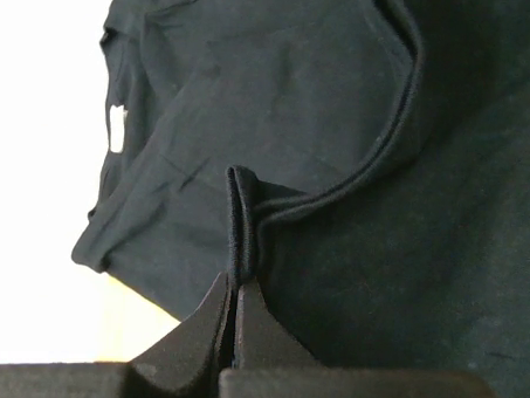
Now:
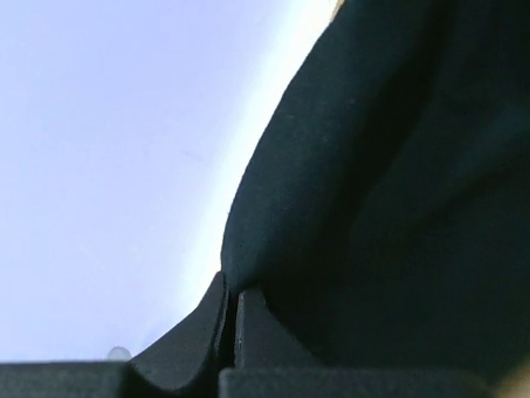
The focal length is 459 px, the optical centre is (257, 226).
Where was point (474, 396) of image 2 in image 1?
on the gripper
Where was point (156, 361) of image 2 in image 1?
on the gripper
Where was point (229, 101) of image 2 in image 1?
[46, 149]
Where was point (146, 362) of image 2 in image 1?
on the gripper
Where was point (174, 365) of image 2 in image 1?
on the gripper
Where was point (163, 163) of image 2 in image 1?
out of view
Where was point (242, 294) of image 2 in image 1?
on the gripper
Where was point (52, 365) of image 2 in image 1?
on the gripper
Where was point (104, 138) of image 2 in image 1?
out of view
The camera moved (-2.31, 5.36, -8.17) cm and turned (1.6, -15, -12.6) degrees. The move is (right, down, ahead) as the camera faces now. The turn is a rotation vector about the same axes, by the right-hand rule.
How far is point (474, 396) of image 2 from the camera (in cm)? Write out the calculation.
In image 1: it moves with the camera, so can't triangulate
Estimated depth ≈ 3.3 cm
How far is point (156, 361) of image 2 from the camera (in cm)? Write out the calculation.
In image 1: it moves with the camera, so can't triangulate
Estimated depth ≈ 7.9 cm
